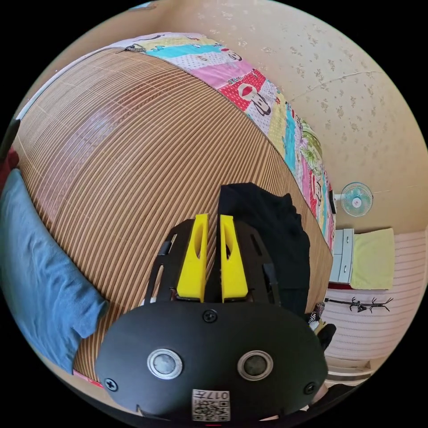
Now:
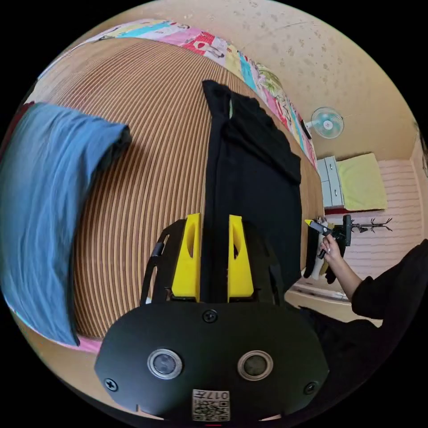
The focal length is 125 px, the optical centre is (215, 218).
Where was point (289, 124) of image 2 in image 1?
[317, 206]
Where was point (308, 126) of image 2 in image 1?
[336, 199]
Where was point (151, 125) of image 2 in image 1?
[131, 283]
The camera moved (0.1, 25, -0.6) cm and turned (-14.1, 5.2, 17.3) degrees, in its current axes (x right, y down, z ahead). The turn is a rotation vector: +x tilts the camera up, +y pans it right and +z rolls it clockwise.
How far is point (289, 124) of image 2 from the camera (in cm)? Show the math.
In image 1: (317, 206)
Lens distortion: too large to triangulate
Depth ≈ 65.8 cm
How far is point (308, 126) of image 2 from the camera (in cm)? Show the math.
In image 1: (336, 199)
Lens distortion: too large to triangulate
Depth ≈ 99.5 cm
